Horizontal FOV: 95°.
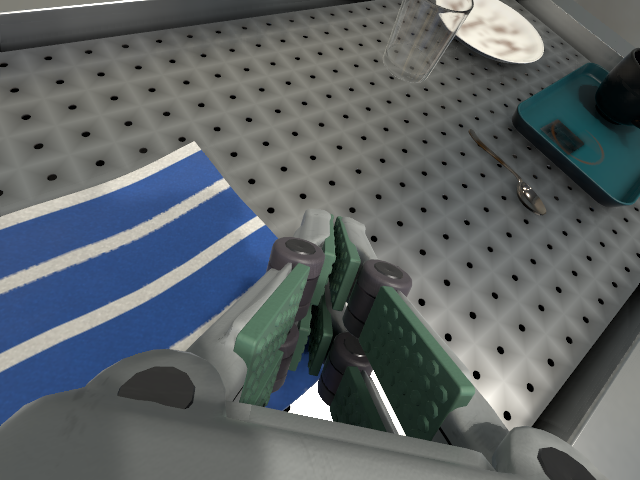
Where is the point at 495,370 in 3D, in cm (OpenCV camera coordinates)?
(15.0, 11.2, 25.2)

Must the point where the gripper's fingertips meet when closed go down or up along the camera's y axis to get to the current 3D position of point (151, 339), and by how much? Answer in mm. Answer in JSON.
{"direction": "down", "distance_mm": 53}

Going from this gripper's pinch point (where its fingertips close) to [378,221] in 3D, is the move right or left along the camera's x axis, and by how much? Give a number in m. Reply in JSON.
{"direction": "right", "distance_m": 0.058}

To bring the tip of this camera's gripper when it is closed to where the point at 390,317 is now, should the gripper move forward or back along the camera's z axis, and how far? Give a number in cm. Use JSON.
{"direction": "back", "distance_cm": 5.4}

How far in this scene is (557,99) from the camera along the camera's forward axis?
46.5 centimetres

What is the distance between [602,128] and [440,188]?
13.65 inches

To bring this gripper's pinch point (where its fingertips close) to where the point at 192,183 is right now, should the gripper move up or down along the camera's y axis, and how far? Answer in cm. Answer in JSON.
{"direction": "up", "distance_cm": 6.8}

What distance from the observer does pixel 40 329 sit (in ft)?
0.641

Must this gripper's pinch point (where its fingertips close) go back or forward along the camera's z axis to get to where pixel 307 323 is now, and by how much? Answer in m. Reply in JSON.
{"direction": "back", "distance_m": 0.023}

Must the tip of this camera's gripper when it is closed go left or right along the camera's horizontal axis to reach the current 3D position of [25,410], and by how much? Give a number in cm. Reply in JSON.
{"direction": "left", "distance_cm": 2.9}

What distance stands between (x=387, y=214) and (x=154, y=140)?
0.775ft

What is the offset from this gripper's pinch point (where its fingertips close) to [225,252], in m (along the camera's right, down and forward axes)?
(-0.079, -0.006, 0.117)

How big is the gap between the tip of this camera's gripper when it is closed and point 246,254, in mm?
136

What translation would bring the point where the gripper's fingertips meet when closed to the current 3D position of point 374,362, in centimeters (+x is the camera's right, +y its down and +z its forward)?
(1.4, 1.6, -5.0)

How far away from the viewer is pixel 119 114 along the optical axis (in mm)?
283

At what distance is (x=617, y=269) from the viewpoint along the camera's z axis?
1.101ft

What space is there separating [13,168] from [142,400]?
0.317 m

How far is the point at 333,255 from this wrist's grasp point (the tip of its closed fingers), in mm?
38

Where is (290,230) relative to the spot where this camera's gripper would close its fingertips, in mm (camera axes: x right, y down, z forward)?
(-27, -25, 140)

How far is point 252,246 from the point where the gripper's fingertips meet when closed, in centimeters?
13.8
